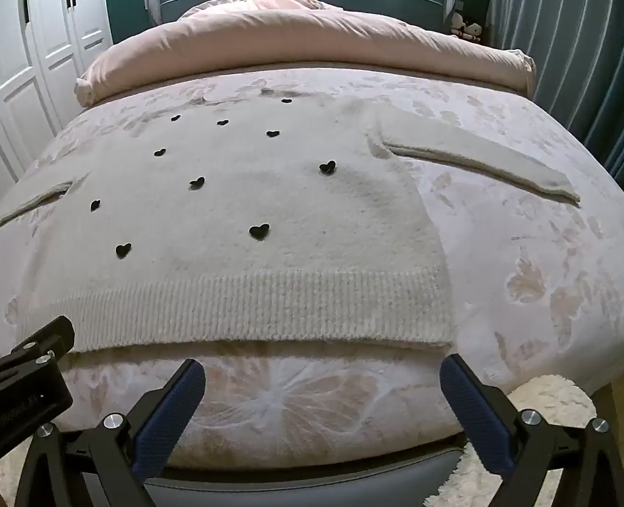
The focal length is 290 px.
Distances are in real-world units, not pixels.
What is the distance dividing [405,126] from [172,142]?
0.38 meters

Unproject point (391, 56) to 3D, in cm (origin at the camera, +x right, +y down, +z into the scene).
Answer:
(25.9, -66.9, 78.3)

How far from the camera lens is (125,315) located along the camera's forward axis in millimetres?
213

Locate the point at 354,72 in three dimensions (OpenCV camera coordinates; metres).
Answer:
(0.114, -0.508, 0.688)

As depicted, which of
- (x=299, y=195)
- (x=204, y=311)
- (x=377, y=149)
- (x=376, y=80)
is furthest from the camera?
(x=376, y=80)

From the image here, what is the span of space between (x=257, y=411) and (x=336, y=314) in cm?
9.4

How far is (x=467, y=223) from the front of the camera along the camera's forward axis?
0.29 metres

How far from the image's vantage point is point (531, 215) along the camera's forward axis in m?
0.31

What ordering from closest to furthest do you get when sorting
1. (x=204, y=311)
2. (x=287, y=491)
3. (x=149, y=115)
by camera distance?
(x=287, y=491) → (x=204, y=311) → (x=149, y=115)

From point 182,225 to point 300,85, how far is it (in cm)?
46.3

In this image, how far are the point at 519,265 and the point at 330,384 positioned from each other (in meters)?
0.24

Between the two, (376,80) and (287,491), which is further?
(376,80)

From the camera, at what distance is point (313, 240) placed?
266mm

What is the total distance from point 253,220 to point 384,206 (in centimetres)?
13.7

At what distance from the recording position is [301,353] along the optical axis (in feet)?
0.66

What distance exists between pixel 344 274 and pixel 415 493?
19.1cm

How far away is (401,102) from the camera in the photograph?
53.8 centimetres

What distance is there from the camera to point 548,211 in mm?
326

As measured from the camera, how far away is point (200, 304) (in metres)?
0.22

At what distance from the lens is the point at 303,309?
0.722ft

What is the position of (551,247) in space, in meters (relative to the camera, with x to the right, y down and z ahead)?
(0.304, -0.016, 0.275)

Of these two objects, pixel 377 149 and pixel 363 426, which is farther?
pixel 377 149

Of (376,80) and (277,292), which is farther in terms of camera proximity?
(376,80)
